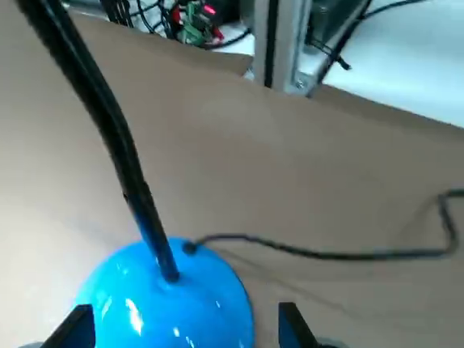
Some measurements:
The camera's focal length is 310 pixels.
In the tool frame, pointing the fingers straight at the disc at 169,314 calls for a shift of 18 mm left and 36 mm down.
